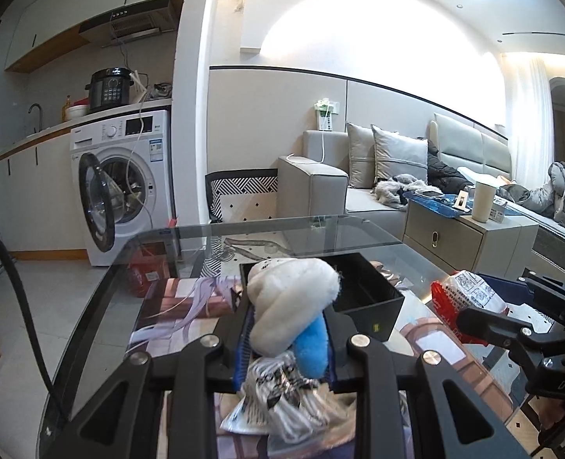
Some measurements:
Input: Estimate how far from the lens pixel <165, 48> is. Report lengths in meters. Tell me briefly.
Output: The camera is 1.25 meters from pixel <165, 48>.
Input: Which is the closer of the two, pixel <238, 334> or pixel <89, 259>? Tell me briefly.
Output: It looks like pixel <238, 334> is nearer.
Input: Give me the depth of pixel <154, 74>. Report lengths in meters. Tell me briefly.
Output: 1.18 meters, roughly.
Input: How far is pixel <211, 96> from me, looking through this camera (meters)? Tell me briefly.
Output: Pixel <211, 96> sits about 1.46 meters away.
